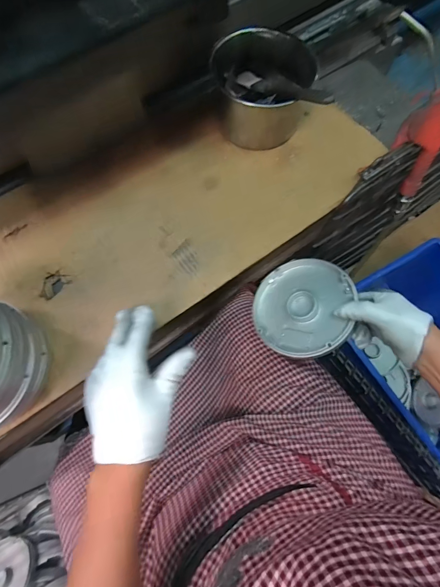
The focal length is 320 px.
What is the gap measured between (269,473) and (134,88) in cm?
51.3

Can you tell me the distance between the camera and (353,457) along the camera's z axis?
40.5 cm

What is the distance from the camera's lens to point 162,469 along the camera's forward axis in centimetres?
47.5

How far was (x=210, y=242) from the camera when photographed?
440 millimetres

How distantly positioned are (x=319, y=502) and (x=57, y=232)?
0.458m

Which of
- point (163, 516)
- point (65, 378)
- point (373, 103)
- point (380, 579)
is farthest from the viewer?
point (373, 103)

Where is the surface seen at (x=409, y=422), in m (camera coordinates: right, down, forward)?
(0.426, 0.289, 0.713)

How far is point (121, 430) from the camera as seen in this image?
0.302 metres

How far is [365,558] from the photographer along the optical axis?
0.180 meters

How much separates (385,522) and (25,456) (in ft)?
3.081

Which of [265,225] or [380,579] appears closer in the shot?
[380,579]

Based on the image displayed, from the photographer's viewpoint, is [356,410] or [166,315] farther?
[356,410]

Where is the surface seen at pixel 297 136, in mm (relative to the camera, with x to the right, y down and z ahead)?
(124, -251, 508)

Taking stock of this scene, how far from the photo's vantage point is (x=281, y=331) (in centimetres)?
44.9

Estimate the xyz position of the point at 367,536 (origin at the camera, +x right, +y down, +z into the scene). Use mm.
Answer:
(94, 154, 201)

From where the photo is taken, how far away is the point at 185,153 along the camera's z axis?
49.1cm

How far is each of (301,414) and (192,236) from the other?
287 millimetres

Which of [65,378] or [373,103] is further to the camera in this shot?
[373,103]

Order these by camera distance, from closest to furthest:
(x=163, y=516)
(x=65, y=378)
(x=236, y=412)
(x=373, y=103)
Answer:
(x=65, y=378) → (x=163, y=516) → (x=236, y=412) → (x=373, y=103)

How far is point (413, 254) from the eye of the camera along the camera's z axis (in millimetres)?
947

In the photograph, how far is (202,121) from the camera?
1.672 ft

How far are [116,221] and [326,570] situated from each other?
0.423 metres

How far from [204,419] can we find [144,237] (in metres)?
0.326
